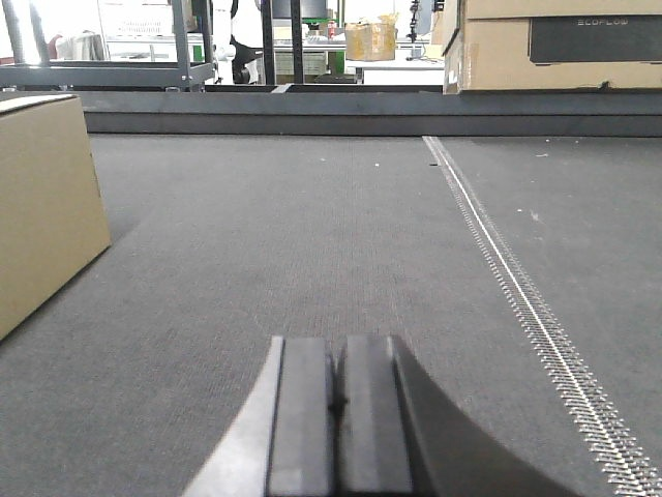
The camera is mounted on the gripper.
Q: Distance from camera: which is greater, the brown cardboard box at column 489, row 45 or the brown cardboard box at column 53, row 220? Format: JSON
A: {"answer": "brown cardboard box at column 489, row 45"}
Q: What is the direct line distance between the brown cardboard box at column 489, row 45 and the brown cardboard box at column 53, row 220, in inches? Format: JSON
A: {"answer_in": 30.6}
